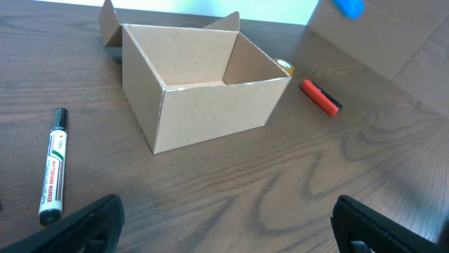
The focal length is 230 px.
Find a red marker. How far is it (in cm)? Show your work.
Location: (320, 97)
Opposite edges: (303, 83), (338, 111)
Size in the image = sqrt((338 - 303)^2 + (111 - 83)^2) = 45 px
Real size ≈ 9.9 cm
Depth = focal length * real size / size in the image = 230 * 9.9 / 45 = 50.6 cm
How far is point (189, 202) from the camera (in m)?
0.249
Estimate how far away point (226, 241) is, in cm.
23.2
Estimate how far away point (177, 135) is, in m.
0.277
